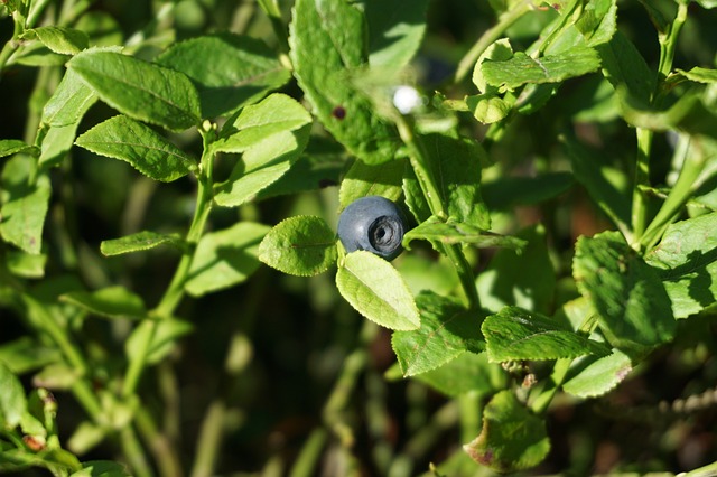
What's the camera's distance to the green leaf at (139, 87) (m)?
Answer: 0.159
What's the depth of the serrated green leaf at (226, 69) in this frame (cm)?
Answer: 18.8
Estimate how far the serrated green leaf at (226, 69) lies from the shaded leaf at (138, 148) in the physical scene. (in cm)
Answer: 2.9
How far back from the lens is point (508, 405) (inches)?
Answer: 6.9
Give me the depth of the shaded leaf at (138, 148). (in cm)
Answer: 16.3
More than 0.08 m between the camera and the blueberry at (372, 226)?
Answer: Yes.
